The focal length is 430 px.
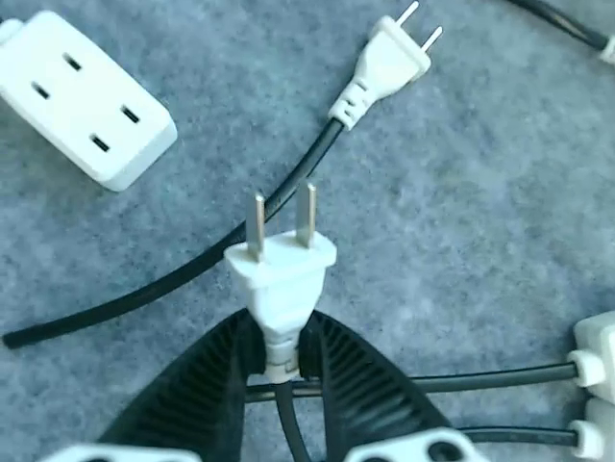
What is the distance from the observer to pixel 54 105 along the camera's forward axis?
4.83 inches

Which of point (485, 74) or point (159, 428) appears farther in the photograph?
point (485, 74)

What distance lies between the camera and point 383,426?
83mm

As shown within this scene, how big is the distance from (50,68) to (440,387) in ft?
0.511

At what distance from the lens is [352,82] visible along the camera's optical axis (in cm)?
15.0

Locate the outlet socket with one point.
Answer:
(82, 96)

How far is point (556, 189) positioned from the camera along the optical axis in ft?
0.539

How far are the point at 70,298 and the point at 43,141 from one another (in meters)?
0.051

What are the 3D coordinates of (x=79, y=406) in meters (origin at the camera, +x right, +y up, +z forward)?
(-0.073, -0.054, 0.134)

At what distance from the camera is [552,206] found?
0.163m

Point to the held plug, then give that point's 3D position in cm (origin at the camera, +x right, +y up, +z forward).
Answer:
(279, 274), at (-0.9, -1.0, 10.1)

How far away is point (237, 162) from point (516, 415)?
0.435ft

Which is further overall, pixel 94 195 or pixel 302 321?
pixel 94 195

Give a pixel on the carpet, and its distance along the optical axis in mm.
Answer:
(500, 192), 161 mm

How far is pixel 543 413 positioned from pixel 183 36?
0.183 metres

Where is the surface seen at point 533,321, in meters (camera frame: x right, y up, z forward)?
(0.079, -0.033, 0.158)

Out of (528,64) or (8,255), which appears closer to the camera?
(8,255)

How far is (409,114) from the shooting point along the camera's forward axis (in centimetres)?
15.9

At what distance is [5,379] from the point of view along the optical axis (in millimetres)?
131

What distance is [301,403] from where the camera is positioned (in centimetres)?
14.3
